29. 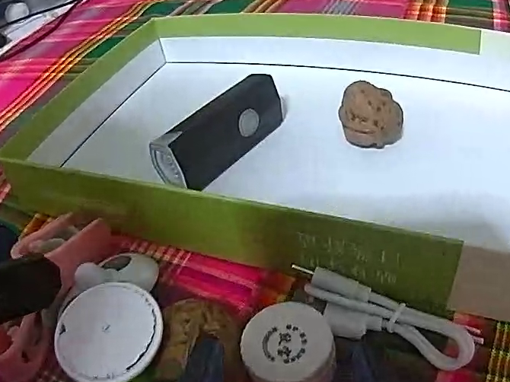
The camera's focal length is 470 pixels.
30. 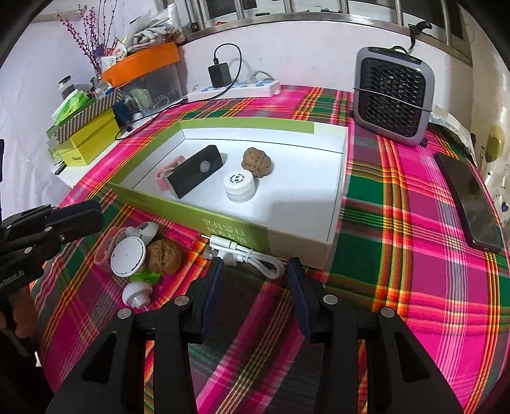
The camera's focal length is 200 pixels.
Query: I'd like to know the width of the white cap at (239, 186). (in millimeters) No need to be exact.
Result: Around 27 mm across.
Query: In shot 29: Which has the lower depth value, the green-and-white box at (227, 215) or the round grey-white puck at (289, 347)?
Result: The round grey-white puck, by the look of it.
